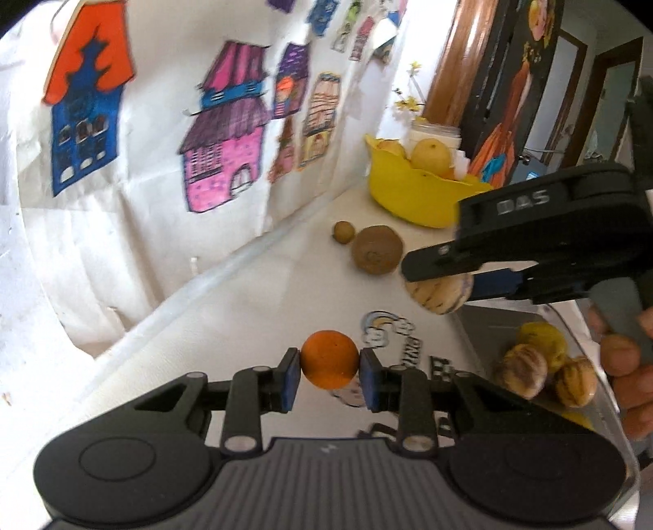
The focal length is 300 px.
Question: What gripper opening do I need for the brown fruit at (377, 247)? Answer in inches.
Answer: 2.1 inches

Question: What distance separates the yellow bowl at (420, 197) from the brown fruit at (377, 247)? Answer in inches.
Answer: 6.5 inches

